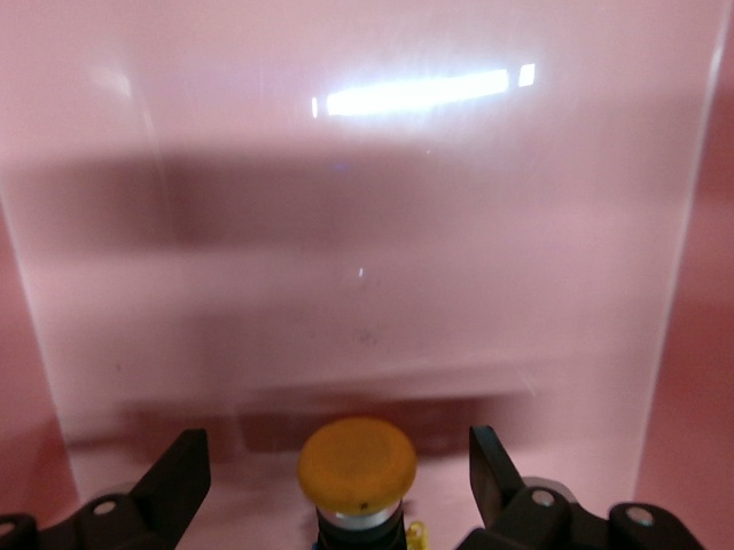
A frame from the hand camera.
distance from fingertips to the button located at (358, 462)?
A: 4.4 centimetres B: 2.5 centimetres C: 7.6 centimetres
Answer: B
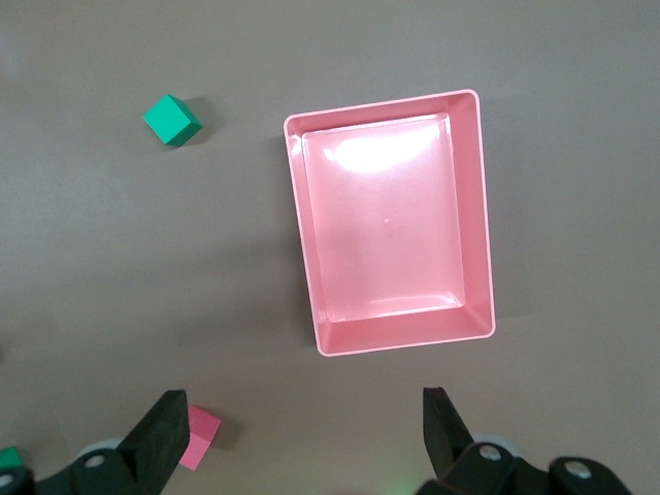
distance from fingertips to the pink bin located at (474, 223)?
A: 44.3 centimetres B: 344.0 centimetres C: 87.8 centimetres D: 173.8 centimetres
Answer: A
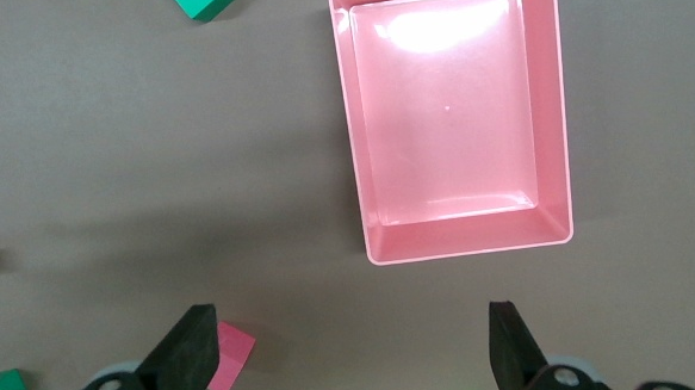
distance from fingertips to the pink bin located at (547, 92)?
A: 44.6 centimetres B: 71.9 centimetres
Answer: A
